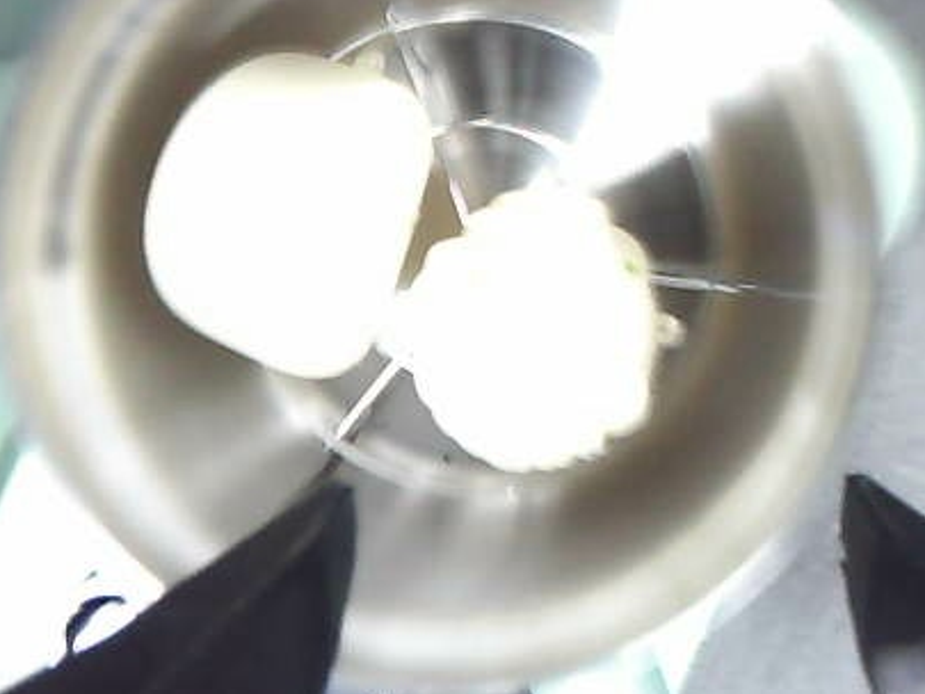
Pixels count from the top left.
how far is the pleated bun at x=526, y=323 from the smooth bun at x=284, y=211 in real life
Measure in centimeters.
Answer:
5.0 centimetres.
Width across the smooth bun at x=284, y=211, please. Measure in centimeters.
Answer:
4.7 centimetres.
